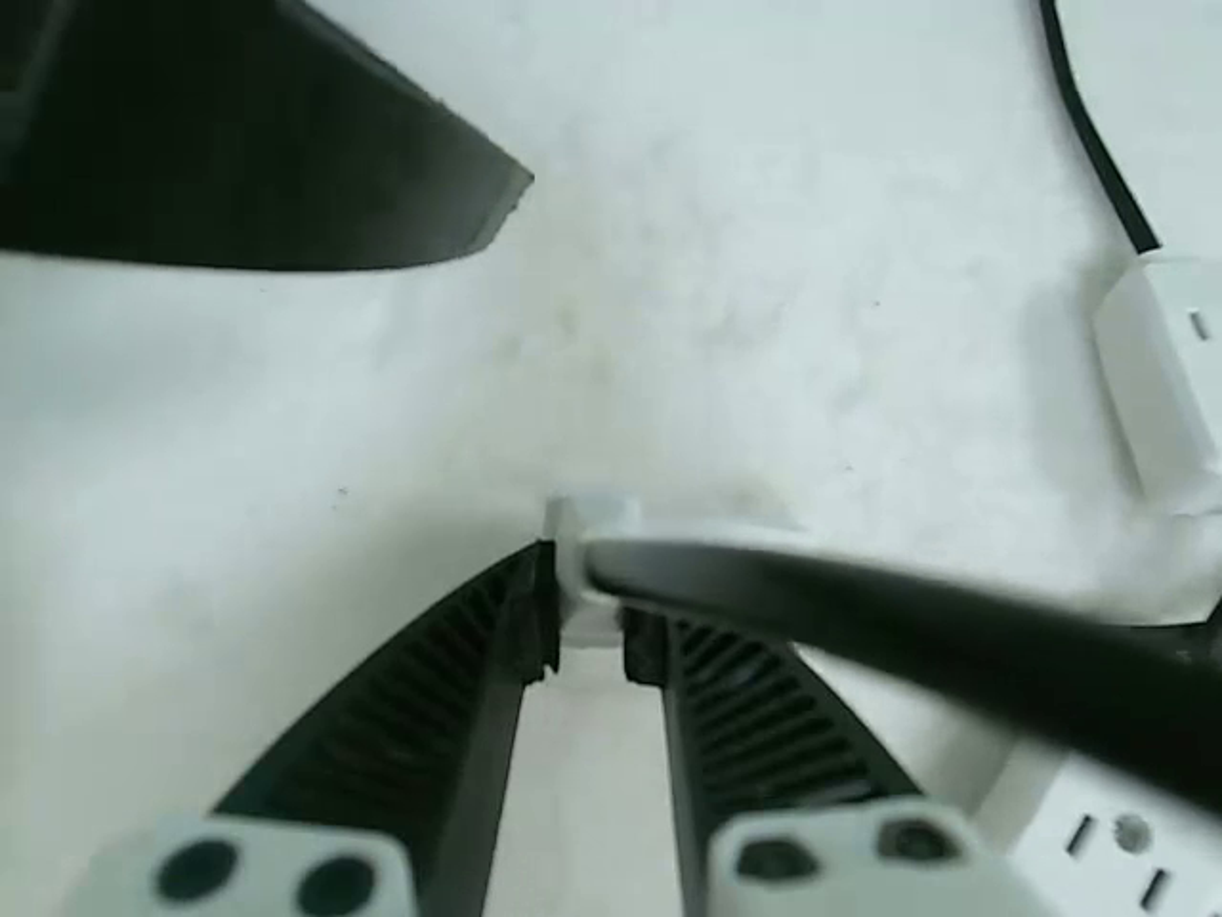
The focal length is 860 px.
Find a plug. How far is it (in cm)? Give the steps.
Location: (1159, 316)
Opposite edges: (1158, 253), (1158, 507)
Size in the image = 507 - 253 = 254 px
True size ≈ 4.9 cm
Depth = focal length * true size / size in the image = 860 * 4.9 / 254 = 16.6 cm
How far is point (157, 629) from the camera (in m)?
0.153
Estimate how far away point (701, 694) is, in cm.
10.0
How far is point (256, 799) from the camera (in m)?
0.081
